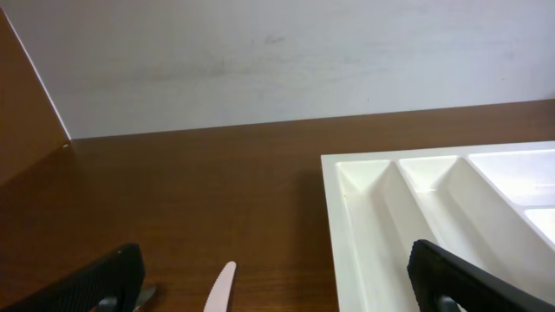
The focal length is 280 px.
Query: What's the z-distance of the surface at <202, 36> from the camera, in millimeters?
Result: 544 millimeters
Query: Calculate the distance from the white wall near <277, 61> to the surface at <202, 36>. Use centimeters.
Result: 15.4 centimeters
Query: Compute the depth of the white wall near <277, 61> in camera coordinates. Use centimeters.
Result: 56.3 centimeters
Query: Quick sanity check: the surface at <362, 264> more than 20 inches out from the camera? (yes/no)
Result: no
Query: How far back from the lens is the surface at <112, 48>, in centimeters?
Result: 56.0 centimeters
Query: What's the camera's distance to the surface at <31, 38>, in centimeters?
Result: 55.6 centimeters
